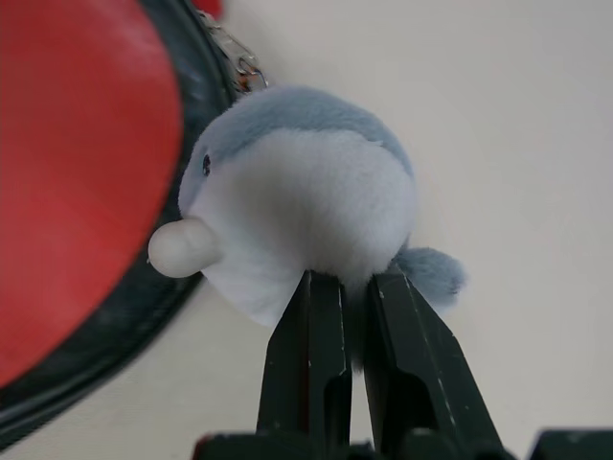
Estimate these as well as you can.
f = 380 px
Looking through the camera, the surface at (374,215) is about 8.3 cm away.
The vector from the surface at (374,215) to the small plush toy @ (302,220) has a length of 1.6 cm.
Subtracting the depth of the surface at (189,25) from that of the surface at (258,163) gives -6.3 cm.
